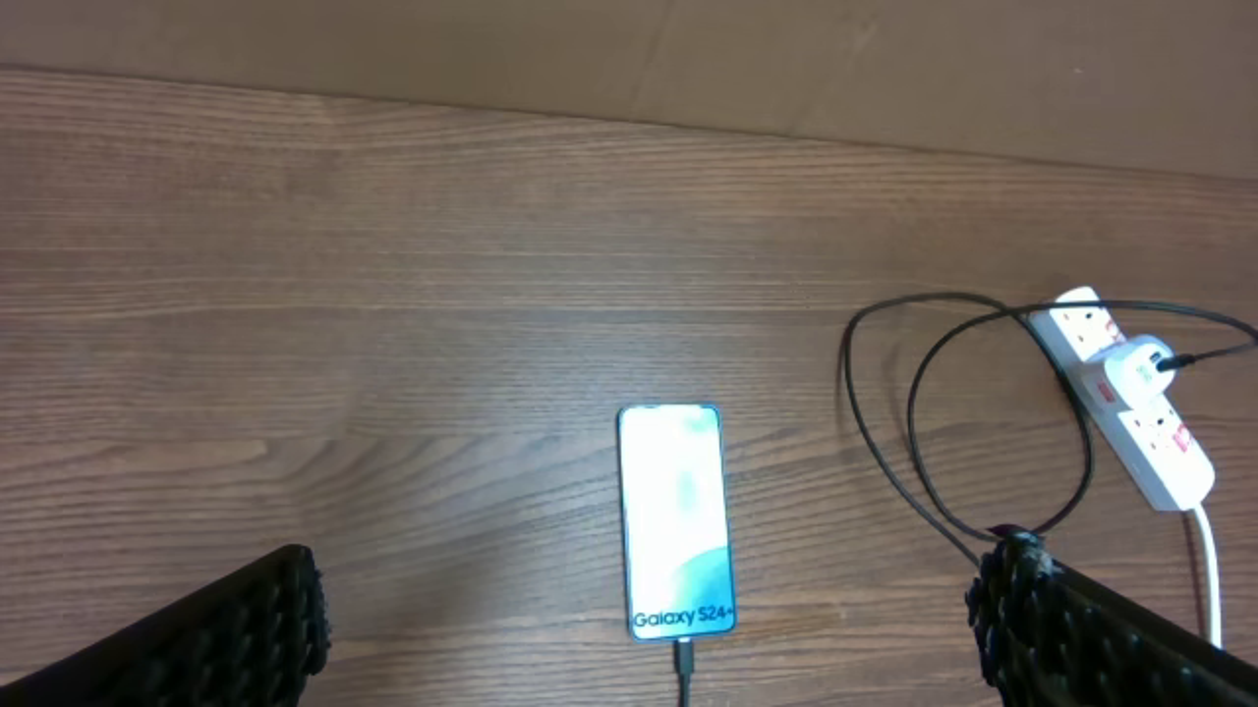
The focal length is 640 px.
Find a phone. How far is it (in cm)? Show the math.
Location: (679, 556)
Opposite edges: (666, 405), (684, 636)
Apparent span = √((684 − 666)² + (636 − 405)²) = 232 px
Physical span ≈ 15.8 cm
Depth = focal length × physical span / apparent span = 640 × 15.8 / 232 = 43.6 cm
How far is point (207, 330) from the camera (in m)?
0.411
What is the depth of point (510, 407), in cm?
44.6
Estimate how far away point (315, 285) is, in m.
0.434
